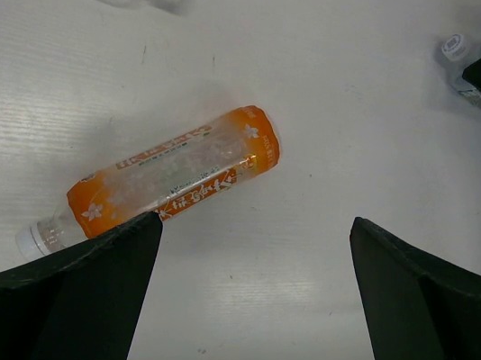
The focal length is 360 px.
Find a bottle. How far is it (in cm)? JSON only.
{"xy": [173, 175], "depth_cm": 27.8}
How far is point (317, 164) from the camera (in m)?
0.403
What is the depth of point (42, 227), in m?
0.267
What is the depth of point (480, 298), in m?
0.064
